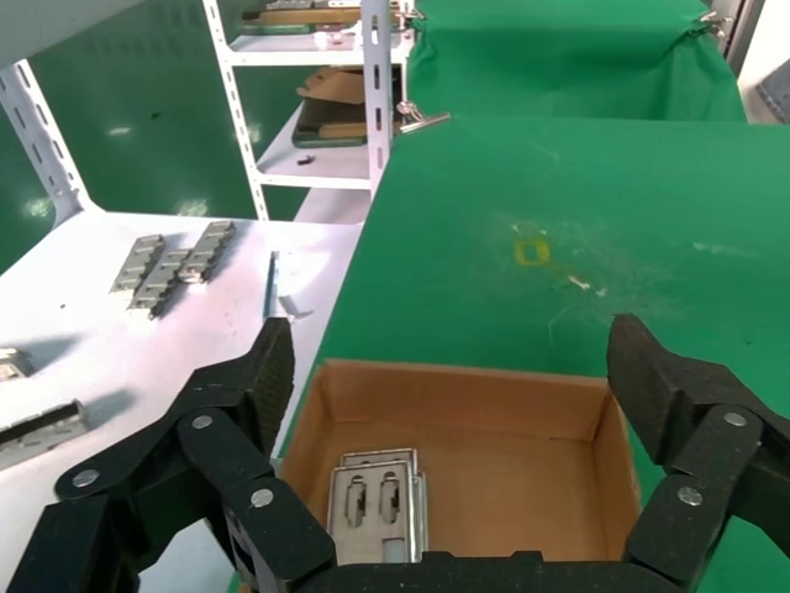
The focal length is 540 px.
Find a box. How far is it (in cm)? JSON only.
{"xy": [517, 435], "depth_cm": 36.4}
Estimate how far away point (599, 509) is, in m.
0.325
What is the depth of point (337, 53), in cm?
139.0
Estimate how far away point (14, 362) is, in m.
0.547
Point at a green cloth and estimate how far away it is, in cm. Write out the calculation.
Position in the image: (575, 58)
Edge pixels: (411, 60), (722, 60)
Size in the image = 722 − 411 = 311 px
True size ≈ 65.3 cm
Distance from the camera = focal length × true size ÷ size in the image = 540 × 65.3 ÷ 311 = 113.4 cm
